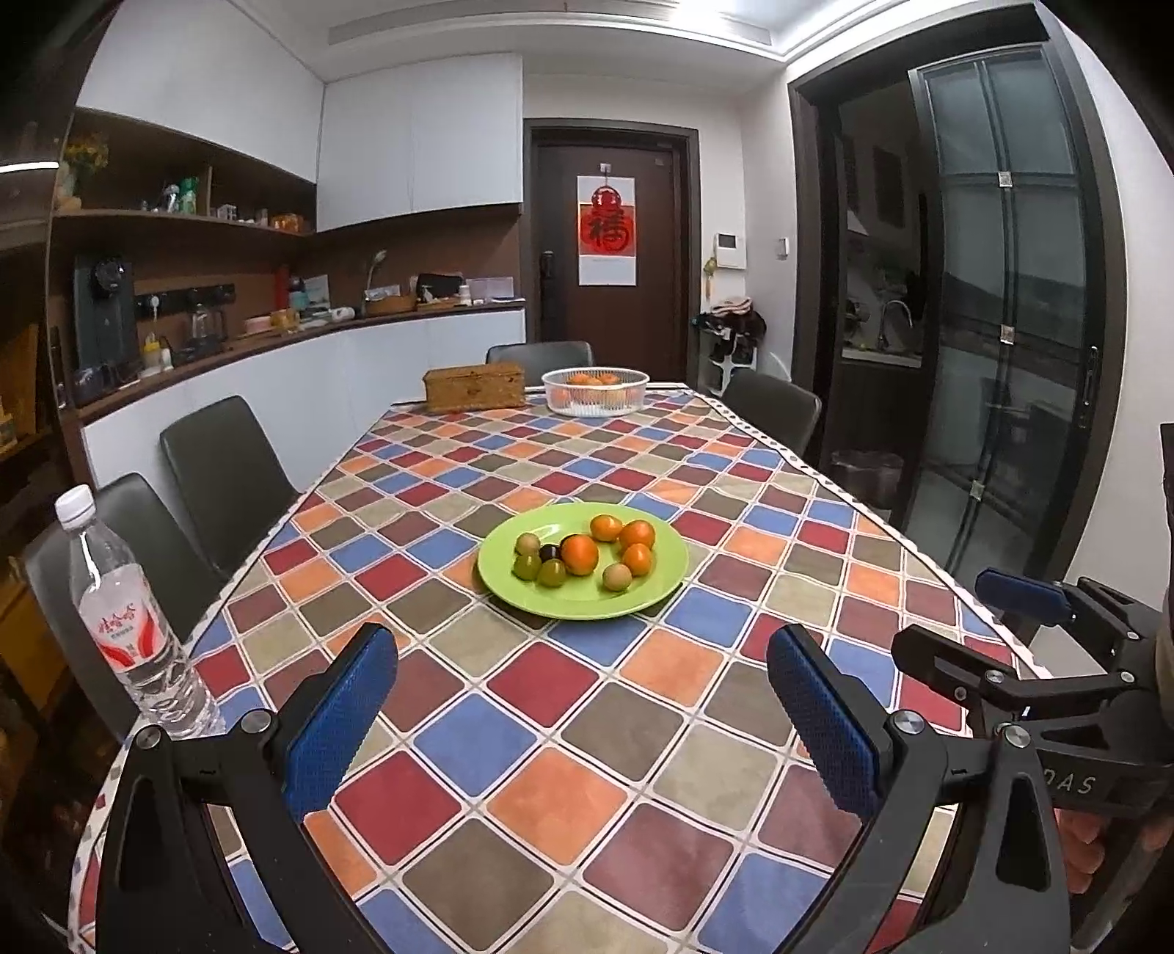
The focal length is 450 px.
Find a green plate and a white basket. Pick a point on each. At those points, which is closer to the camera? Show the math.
Green plate: at (580, 597), depth: about 42.5 cm
White basket: at (569, 398), depth: about 100.4 cm
Depths: 42.5 < 100.4
Closer: green plate
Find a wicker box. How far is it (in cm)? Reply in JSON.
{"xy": [475, 385], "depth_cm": 107.0}
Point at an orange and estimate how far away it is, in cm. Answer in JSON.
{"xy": [580, 555], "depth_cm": 44.2}
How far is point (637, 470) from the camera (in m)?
0.729
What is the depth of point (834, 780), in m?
0.068
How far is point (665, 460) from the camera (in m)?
0.766
